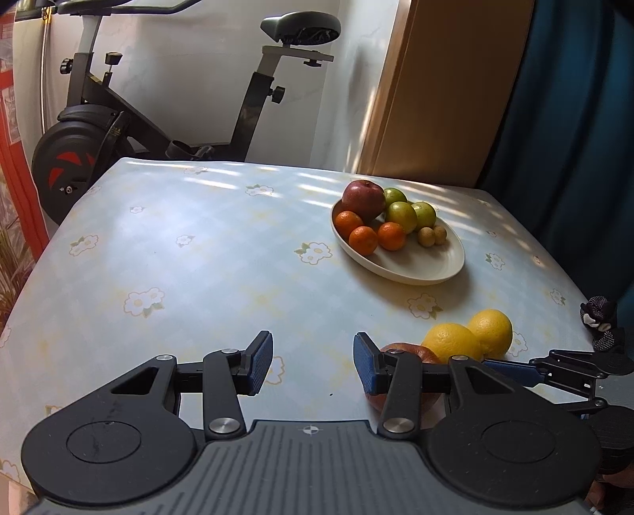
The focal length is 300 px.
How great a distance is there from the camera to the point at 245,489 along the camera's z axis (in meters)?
0.04

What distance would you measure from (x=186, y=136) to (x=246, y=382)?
46.57 inches

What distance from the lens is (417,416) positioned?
0.06m

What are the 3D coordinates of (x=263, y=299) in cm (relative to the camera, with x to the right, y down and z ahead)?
(-4.8, 3.3, 29.7)

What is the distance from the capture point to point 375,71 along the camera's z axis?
22.43 inches

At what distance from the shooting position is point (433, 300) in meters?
0.34

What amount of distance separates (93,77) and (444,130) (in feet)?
3.25

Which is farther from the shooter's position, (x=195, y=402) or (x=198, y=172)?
(x=198, y=172)

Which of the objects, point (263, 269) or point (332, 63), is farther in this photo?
point (332, 63)

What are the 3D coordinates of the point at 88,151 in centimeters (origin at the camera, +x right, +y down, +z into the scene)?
(-71.0, -36.7, 68.8)

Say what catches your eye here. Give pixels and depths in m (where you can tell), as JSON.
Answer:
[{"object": "dark blue curtain", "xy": [575, 119]}, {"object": "exercise bike", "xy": [99, 131], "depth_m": 0.662}]

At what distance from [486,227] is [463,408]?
0.56 meters

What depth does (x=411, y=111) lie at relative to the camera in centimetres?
52.9

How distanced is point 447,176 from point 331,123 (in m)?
0.46

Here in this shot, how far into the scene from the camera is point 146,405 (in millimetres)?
62

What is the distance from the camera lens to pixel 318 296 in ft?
1.03

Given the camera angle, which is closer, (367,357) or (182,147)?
(367,357)

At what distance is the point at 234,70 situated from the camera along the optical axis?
0.89 m
